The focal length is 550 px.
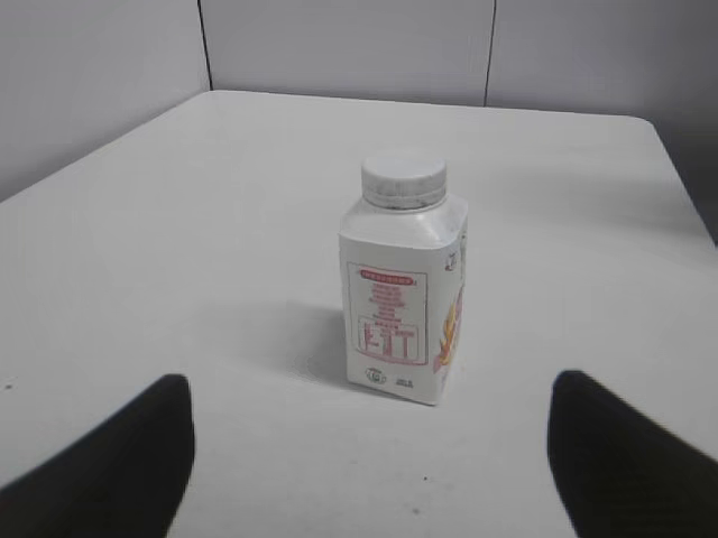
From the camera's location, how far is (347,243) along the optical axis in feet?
0.932

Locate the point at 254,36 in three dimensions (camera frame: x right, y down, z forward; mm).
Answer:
(-159, -319, 813)

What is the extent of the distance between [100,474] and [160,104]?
750 mm

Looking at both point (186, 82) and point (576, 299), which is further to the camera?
point (186, 82)

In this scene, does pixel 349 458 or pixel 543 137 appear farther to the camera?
pixel 543 137

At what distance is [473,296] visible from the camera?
0.399m

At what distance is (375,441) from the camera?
292 mm

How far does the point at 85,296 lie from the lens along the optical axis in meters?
0.390

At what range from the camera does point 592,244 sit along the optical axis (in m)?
0.468

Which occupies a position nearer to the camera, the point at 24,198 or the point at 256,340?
the point at 256,340

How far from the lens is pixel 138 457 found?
93 mm

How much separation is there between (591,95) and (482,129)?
171 millimetres

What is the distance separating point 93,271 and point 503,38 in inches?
22.79

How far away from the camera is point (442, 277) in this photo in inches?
11.17

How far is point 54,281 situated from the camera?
40.5 centimetres

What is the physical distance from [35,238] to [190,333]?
0.635 ft

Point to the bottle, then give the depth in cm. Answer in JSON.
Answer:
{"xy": [403, 306], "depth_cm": 29.1}

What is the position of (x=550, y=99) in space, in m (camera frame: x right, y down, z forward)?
(0.255, -0.210, 0.753)
